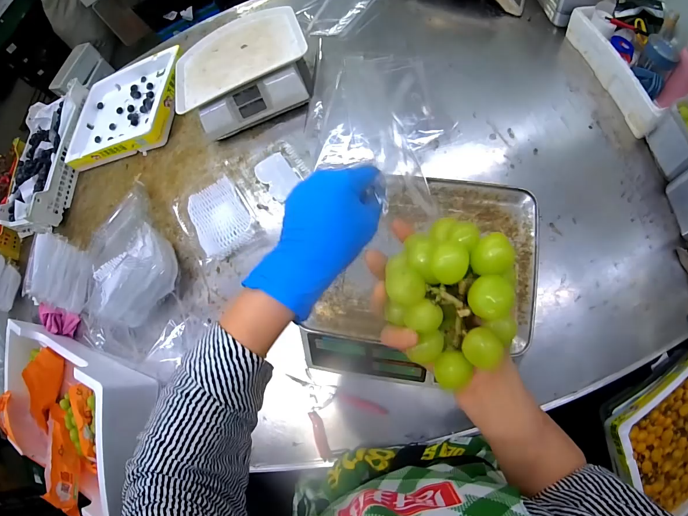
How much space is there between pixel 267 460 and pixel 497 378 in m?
0.494

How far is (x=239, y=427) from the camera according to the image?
264mm

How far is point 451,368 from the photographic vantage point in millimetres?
239

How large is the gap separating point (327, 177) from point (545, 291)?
1.515 ft

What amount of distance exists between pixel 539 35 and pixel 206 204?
0.887 metres

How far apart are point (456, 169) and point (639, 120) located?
17.51 inches

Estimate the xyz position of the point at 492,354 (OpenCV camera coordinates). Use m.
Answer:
(0.101, 0.067, 0.224)

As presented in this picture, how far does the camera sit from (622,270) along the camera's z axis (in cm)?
51.1

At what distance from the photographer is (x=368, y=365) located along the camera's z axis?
21.52 inches

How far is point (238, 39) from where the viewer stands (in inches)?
26.49

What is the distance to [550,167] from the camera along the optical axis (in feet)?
1.918

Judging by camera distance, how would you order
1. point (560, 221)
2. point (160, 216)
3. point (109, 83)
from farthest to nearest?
point (109, 83) → point (160, 216) → point (560, 221)

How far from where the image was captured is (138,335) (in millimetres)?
681

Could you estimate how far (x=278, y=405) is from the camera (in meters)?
0.589

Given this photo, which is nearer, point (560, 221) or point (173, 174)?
point (560, 221)

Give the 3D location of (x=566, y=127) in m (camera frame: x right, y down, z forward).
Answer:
(0.454, -0.265, 0.589)

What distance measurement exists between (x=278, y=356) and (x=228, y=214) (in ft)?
0.964

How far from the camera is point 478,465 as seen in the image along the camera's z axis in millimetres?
408

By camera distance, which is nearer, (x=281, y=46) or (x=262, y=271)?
(x=262, y=271)

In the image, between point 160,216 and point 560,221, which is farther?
point 160,216

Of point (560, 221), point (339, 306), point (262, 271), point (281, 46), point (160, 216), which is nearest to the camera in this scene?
point (262, 271)

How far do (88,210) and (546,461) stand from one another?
113.8 centimetres

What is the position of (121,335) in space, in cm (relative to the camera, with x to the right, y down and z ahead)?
(-52.4, 18.7, 70.4)
